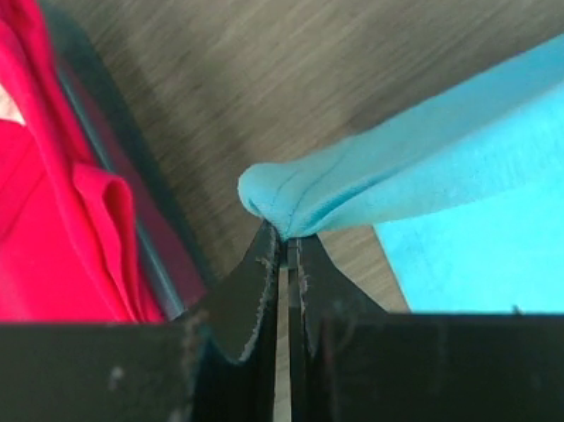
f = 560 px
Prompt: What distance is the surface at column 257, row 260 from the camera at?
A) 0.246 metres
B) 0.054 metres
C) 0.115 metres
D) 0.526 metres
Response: C

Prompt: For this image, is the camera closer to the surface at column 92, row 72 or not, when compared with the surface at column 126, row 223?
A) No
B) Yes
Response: A

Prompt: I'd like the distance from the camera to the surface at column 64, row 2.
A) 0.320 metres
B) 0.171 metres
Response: A

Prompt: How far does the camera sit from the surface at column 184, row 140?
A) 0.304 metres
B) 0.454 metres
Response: A

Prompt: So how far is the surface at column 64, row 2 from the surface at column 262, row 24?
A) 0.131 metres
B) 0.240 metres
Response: A

